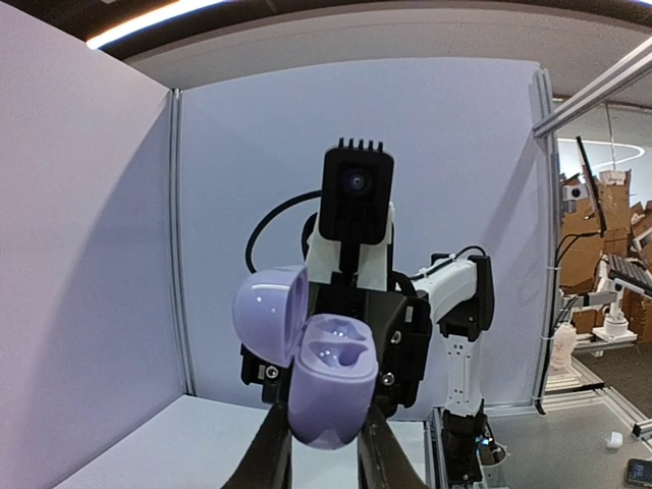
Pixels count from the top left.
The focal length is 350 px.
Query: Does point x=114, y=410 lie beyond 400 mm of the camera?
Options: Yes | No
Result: Yes
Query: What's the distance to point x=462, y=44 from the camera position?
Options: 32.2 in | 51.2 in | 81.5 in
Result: 81.5 in
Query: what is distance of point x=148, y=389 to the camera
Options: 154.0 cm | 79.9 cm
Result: 79.9 cm
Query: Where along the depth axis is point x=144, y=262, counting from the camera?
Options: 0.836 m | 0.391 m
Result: 0.836 m
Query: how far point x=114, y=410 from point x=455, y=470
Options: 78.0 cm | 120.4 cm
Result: 78.0 cm
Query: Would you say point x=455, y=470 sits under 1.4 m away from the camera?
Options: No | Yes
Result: Yes
